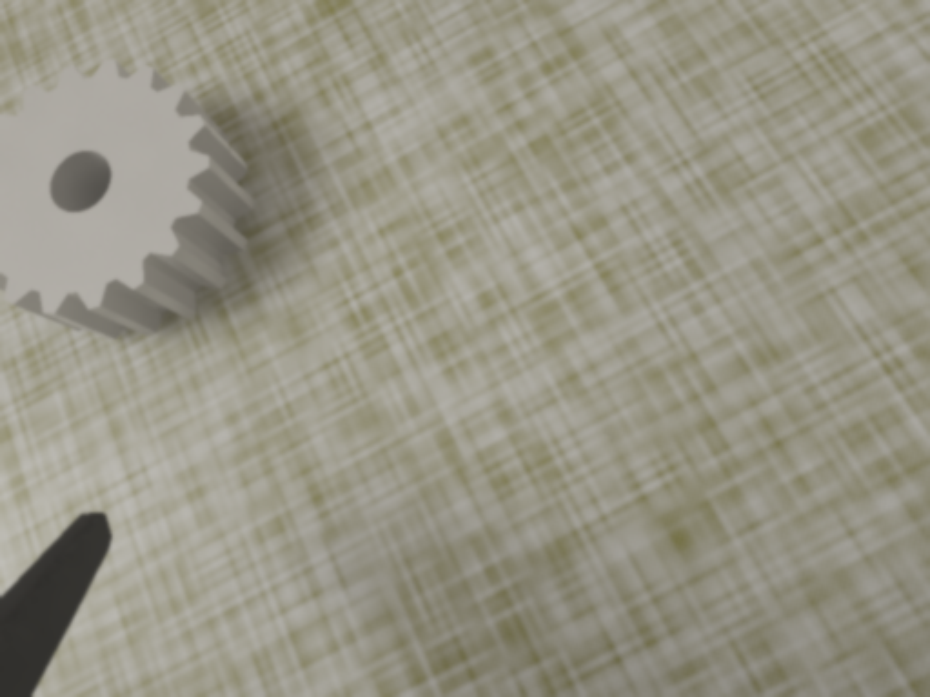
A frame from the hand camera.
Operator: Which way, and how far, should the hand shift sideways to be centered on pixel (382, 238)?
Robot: Estimate: 2.3cm to the left.
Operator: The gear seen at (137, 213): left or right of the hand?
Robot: Looks like left.
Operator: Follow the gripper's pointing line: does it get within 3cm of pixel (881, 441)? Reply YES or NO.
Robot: NO
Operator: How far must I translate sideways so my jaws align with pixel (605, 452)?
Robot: 1.0cm to the right to line up with pixel (605, 452).
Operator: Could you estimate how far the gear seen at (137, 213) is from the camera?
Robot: That's 11.7cm.
